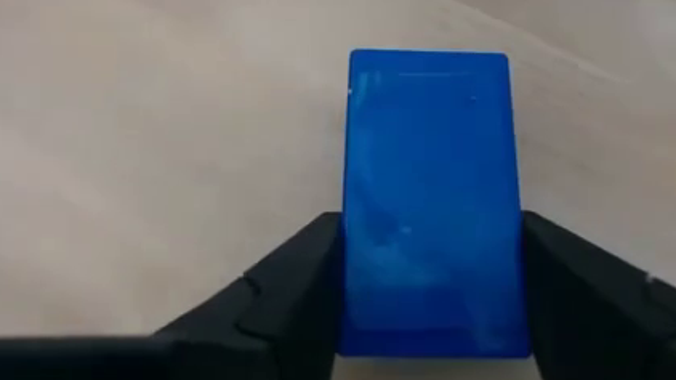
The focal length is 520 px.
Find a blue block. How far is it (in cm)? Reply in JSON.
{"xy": [431, 180], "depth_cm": 9.8}
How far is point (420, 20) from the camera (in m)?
0.15
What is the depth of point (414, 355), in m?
0.09
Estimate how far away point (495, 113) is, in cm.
10.5
